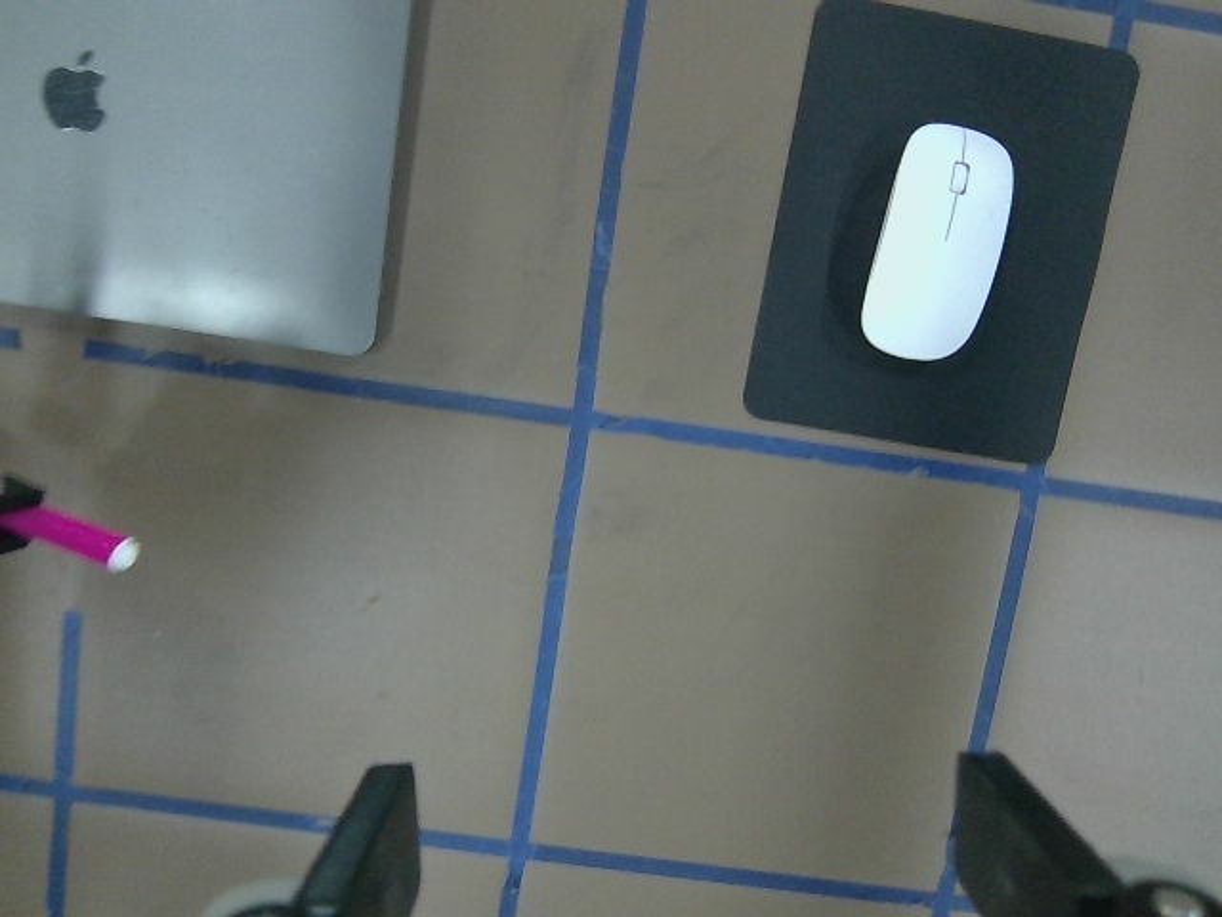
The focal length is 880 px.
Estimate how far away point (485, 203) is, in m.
0.43
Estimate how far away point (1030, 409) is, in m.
0.46
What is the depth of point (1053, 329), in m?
0.45
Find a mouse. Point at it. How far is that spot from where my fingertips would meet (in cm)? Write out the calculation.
Where the fingertips would meet: pixel (682, 784), depth ~ 16.0 cm
Mouse: pixel (951, 191), depth ~ 41.8 cm
Ahead = object depth - fingertip depth = 41.8 - 16.0 = 25.8 cm
Right of the fingertips ~ 14.5 cm
Down from the fingertips ~ -18.3 cm
Straight-line distance = sqrt(ahead**2 + right**2 + down**2) = sqrt(25.8**2 + 14.5**2 + (-18.3)**2) = 34.8 cm
